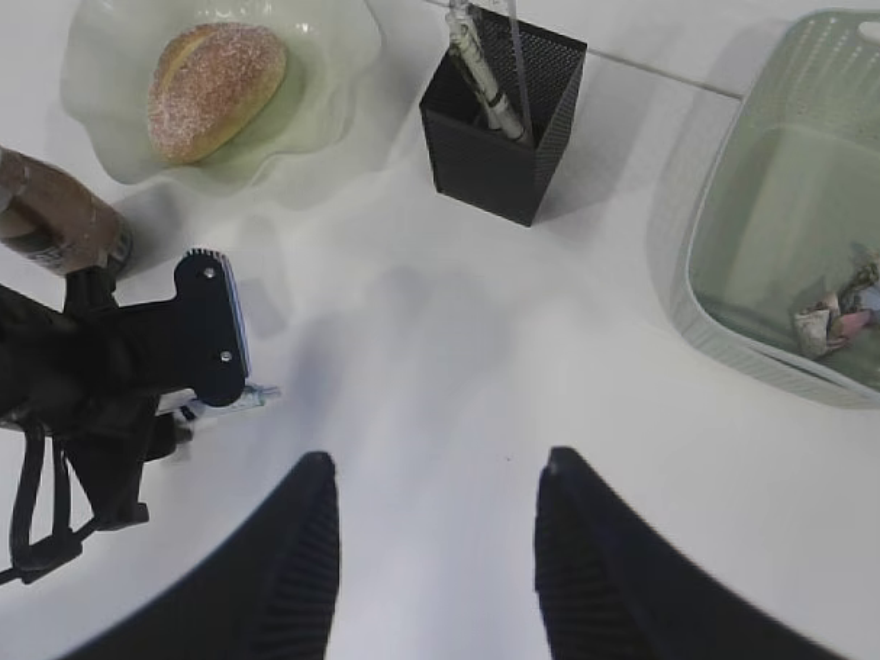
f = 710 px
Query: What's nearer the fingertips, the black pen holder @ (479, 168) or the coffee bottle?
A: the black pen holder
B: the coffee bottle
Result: A
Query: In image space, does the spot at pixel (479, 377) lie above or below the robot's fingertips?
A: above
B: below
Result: A
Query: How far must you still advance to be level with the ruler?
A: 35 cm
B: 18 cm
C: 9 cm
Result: A
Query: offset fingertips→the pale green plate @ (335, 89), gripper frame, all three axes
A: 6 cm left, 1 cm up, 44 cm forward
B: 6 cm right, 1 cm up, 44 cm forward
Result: A
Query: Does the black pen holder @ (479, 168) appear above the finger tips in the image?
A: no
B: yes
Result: B
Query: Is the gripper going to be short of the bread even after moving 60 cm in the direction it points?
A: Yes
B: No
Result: B
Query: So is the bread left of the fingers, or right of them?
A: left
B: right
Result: A
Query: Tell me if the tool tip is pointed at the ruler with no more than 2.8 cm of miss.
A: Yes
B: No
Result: B
